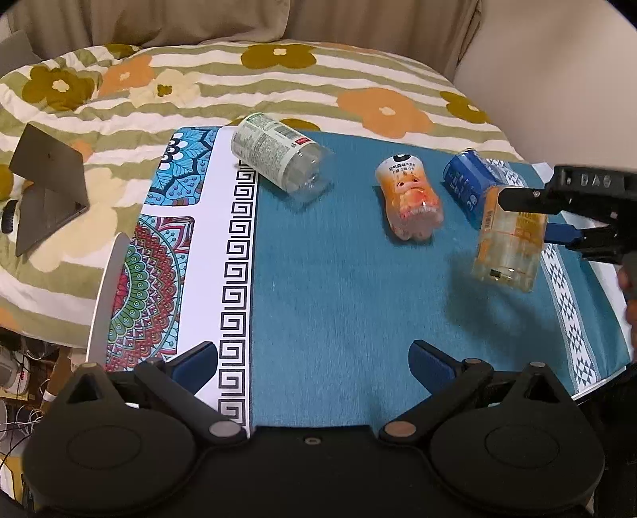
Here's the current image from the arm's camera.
**Determine whether the surface at 117,485 or the surface at 146,118 is closer to the camera.**
surface at 117,485

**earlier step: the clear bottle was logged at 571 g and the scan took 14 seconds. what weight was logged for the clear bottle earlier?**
571 g

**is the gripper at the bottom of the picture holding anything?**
no, its jaws are open and empty

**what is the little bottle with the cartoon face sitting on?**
it's on the teal mat with the patterned borders.

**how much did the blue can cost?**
the photo can't tell you what the can cost.

**Work out how far the flowered quilt seen at 279,80 is from the camera's viewpoint. (in centimeters) Number only.**
76.4

**which one closer to camera, the surface at 365,62 or the teal cloth seen at 339,287?**
teal cloth seen at 339,287

